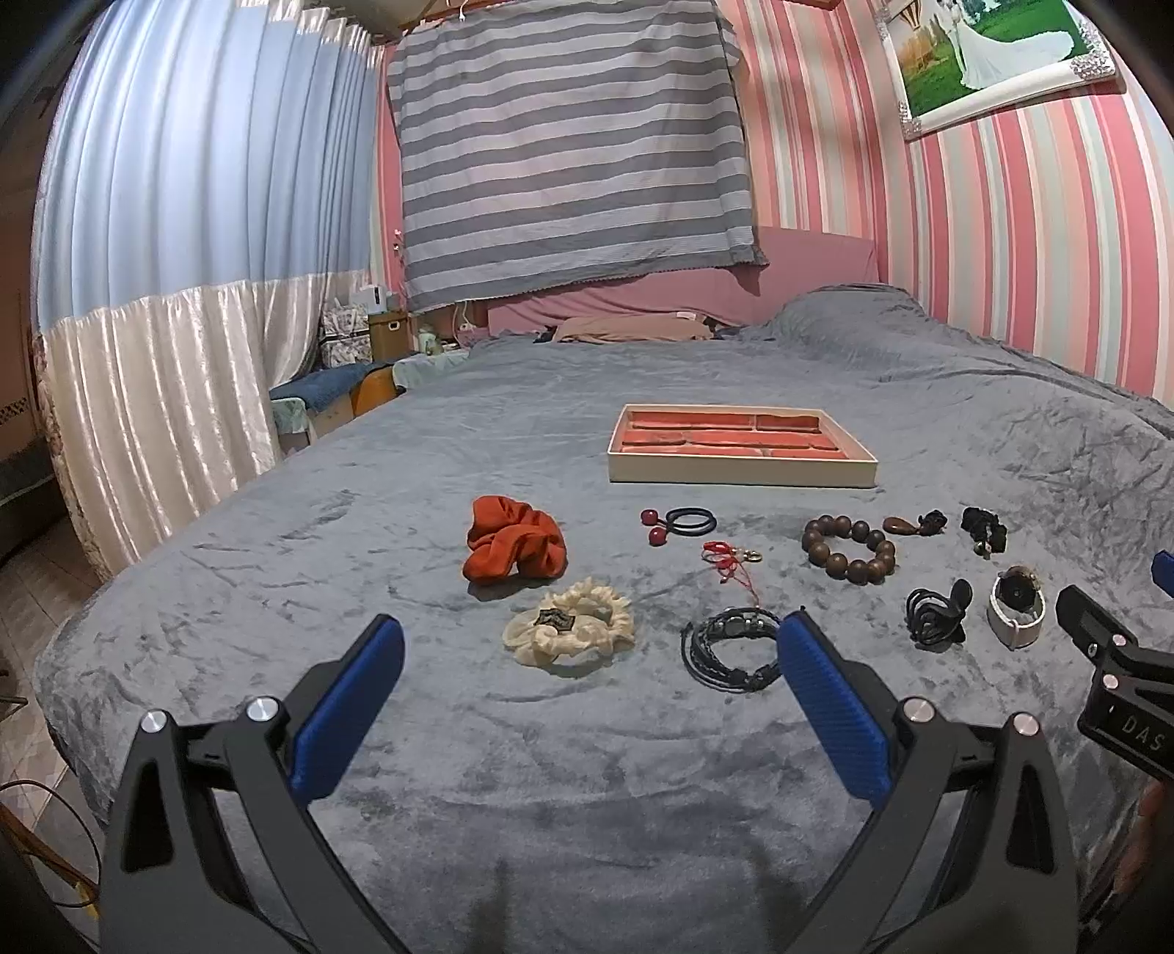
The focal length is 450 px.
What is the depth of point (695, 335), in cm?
179.8
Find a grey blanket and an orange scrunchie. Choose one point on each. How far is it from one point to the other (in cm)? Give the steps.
Grey blanket: pixel (621, 806), depth ≈ 17.2 cm
Orange scrunchie: pixel (507, 534), depth ≈ 34.7 cm
Offset in the image plane ≈ 13.6 cm
Depth offset = 34.7 − 17.2 = 17.5 cm
Straight-line distance = √(offset in the image plane² + depth offset²) = √(13.6² + 17.5²) = 22.2 cm
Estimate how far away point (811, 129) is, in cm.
161.9
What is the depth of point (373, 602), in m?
0.334
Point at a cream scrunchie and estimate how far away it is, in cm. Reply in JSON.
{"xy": [593, 597], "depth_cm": 30.3}
